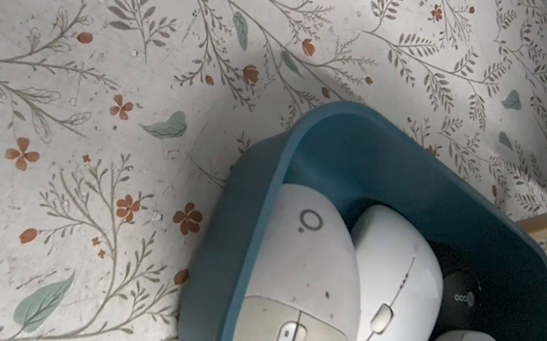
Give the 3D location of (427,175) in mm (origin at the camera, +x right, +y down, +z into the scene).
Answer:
(84, 2, 273)

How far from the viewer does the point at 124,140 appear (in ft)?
0.713

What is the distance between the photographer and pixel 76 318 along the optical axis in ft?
0.650

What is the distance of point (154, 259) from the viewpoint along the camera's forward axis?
0.225m

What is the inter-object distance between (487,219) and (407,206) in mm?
44

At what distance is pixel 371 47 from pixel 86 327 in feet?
0.869

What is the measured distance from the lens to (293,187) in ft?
0.722

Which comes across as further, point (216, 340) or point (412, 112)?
point (412, 112)

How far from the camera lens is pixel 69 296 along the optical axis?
19.6cm

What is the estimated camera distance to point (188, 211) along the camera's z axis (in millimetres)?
239

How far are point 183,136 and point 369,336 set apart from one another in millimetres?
137

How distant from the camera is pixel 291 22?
0.967ft

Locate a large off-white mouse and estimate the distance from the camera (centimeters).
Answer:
(292, 291), 19.6 centimeters

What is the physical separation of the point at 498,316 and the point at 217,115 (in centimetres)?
24.0

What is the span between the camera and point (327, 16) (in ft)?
1.034

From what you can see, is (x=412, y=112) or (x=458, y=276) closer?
(x=458, y=276)

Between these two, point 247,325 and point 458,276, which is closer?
point 247,325

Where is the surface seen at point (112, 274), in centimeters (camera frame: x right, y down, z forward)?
(-8.2, 4.9, 21.0)
